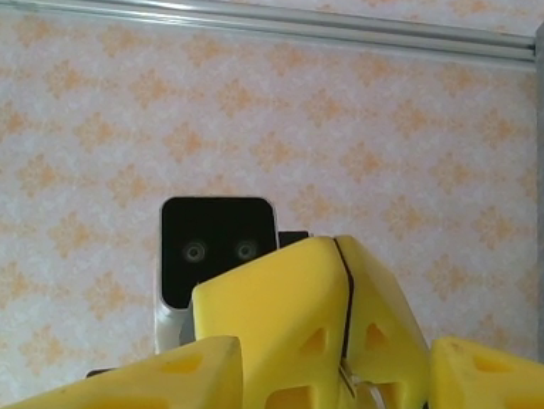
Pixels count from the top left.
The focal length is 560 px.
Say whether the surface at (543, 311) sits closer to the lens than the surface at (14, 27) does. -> yep
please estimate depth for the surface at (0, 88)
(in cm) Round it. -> 81cm
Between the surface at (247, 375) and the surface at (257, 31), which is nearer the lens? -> the surface at (247, 375)
